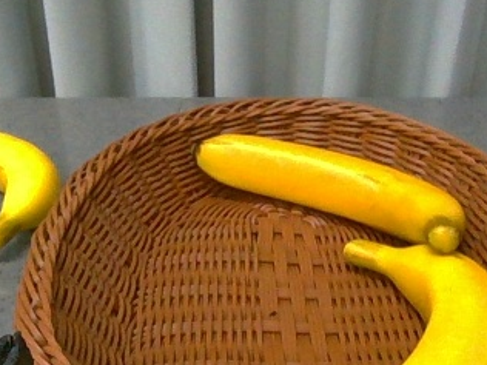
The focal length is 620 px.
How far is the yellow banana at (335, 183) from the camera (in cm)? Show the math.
Real span ≈ 17.4 cm
Opposite edges: (202, 142), (464, 224)
Span in pixels = √((464 − 202)² + (224 − 142)²) = 275 px
Distance from the camera = focal length × real span / span in pixels = 620 × 17.4 / 275 = 39.2 cm
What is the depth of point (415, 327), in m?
0.318
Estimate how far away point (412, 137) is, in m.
0.403
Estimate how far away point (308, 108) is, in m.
0.435
